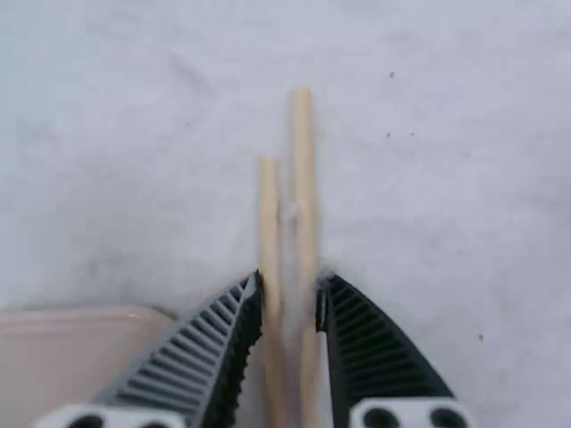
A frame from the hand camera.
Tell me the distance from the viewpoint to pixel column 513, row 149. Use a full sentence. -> The depth of pixel column 513, row 149 is 4.8 inches.
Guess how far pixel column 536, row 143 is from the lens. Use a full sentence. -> In this image, the depth of pixel column 536, row 143 is roughly 4.8 inches.
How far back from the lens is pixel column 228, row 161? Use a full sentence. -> From the viewpoint of this photo, pixel column 228, row 161 is 5.0 inches away.
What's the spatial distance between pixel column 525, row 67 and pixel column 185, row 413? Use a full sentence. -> Pixel column 525, row 67 and pixel column 185, row 413 sit about 4.9 inches from each other.
